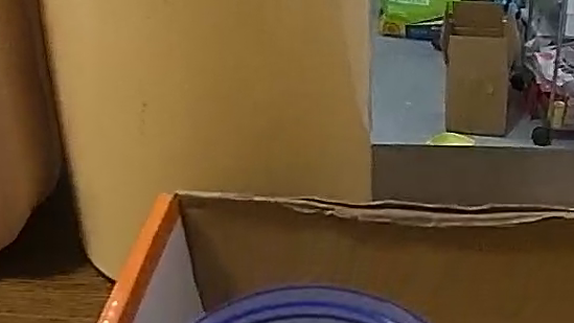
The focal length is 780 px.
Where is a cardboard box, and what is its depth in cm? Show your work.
Pixel: (478, 39)
Edges: (445, 68), (511, 68)
Size in pixels = 511 − 445 = 66 px
Physical size ≈ 17.3 cm
Distance = focal length × physical size / size in pixels = 780 × 17.3 / 66 = 204.5 cm
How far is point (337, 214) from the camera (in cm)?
26.9
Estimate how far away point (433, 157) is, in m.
0.423
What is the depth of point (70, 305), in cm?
33.0
